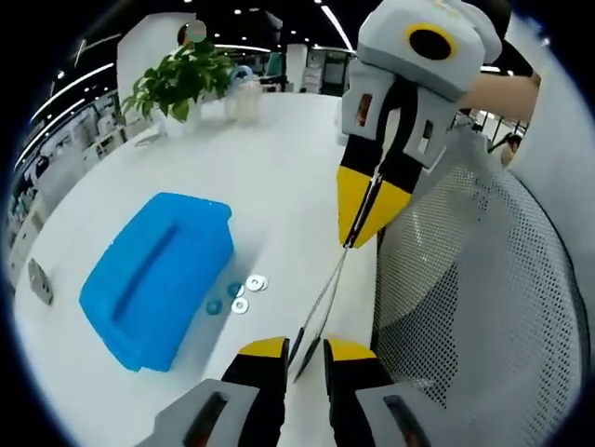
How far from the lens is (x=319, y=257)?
210mm

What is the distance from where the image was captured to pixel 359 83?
93mm

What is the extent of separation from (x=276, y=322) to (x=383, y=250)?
15.7 cm

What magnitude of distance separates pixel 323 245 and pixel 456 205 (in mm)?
162

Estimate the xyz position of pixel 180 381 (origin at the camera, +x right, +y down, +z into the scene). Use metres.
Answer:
(-0.109, 0.120, 0.110)

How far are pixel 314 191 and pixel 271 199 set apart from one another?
0.219 ft

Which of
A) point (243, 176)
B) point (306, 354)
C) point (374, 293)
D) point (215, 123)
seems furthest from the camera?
point (215, 123)

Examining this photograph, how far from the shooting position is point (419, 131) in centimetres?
9.6

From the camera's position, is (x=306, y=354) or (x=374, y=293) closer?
(x=306, y=354)

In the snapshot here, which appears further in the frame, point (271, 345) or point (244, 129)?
point (244, 129)

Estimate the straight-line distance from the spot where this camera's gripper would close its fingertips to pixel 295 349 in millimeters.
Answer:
45

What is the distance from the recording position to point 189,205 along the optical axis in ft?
0.610

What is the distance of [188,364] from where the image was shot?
12.2cm

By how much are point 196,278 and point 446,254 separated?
0.242 metres

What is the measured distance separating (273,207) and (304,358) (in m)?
0.190

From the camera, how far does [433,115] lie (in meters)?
0.089

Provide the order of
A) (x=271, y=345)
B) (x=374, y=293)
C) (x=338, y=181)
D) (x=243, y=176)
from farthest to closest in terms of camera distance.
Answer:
1. (x=243, y=176)
2. (x=374, y=293)
3. (x=338, y=181)
4. (x=271, y=345)

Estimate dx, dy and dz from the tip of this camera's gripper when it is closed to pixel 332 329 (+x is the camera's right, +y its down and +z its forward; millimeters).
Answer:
(19, 18, 44)

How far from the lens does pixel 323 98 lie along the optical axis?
106.1 cm

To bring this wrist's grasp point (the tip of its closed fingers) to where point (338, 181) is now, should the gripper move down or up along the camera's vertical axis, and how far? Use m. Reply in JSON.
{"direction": "up", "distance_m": 0.095}

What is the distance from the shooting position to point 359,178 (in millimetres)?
111

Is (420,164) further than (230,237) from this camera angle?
No

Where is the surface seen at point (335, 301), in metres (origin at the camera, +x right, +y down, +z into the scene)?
(0.026, 0.056, 0.178)

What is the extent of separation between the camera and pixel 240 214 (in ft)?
0.807

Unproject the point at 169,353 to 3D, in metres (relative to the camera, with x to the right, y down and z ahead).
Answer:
(-0.117, 0.094, 0.115)

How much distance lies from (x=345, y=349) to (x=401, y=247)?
171 millimetres

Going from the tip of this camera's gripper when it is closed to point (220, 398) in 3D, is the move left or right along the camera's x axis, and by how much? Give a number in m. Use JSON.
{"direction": "left", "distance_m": 0.033}
